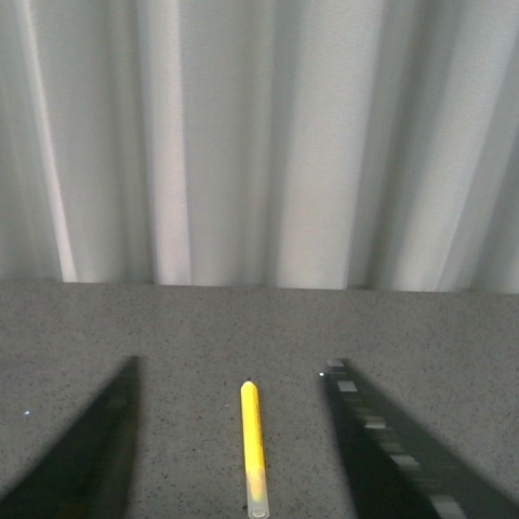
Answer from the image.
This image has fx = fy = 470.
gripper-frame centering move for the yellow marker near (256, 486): right: 4.3 cm, down: 25.9 cm
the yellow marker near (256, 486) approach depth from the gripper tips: 15.8 cm
